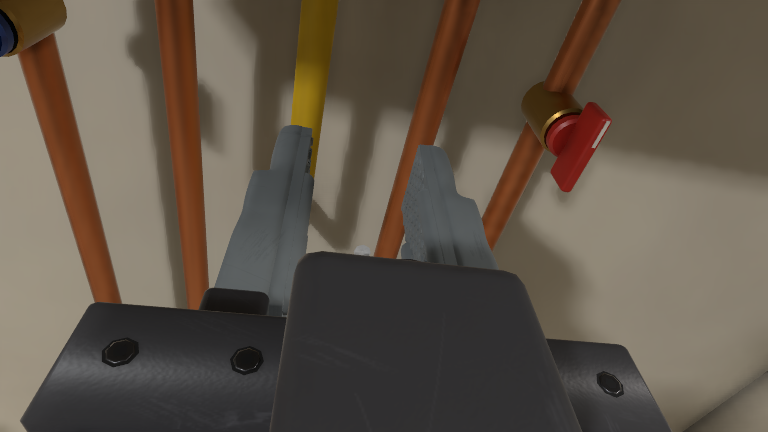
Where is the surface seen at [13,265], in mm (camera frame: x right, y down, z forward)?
(-343, 46, 404)

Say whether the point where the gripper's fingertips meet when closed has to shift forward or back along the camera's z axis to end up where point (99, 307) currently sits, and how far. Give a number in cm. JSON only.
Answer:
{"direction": "back", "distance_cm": 8.9}

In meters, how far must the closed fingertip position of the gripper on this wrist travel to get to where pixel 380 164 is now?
0.20

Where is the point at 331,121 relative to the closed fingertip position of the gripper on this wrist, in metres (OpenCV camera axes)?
(-0.031, -0.054, 0.168)

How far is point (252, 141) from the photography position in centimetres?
33.3

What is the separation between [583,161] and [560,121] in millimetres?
25

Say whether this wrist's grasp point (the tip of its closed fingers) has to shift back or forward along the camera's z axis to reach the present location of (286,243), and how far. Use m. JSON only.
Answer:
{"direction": "back", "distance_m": 0.056}

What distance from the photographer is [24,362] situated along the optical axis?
50.2 cm

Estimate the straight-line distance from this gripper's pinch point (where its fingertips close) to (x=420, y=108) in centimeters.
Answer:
10.7

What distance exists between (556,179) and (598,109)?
42 mm

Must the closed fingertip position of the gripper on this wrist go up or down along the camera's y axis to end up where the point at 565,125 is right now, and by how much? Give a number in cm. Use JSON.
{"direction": "up", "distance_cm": 3.0}

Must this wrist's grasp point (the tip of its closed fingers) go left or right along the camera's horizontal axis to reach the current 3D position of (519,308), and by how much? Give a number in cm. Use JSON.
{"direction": "right", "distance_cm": 2.6}

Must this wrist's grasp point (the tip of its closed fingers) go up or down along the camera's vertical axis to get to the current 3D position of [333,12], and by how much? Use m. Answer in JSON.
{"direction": "up", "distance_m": 0.084}

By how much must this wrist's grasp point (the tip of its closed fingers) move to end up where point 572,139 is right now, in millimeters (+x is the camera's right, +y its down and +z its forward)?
(106, -23, 69)

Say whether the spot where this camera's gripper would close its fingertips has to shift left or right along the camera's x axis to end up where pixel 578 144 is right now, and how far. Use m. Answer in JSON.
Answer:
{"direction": "right", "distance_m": 0.107}

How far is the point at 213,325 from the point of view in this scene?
0.227 ft

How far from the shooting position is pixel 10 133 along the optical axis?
0.32 meters

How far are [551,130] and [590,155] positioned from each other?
0.03 m

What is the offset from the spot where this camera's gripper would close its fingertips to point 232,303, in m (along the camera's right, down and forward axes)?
(-0.020, 0.034, -0.074)

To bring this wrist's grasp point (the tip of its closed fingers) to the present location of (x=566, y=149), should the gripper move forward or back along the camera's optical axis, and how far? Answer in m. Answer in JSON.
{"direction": "forward", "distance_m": 0.073}
